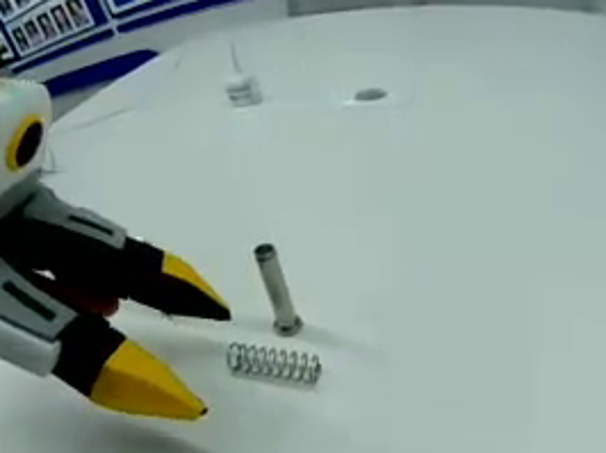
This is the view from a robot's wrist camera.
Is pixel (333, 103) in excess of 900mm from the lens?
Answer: No
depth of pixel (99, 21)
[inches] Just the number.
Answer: 107.7
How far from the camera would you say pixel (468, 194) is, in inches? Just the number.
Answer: 13.9
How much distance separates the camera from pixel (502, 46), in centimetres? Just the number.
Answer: 65.2
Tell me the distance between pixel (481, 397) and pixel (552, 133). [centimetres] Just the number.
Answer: 30.5
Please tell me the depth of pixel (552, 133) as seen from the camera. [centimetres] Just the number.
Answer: 41.2
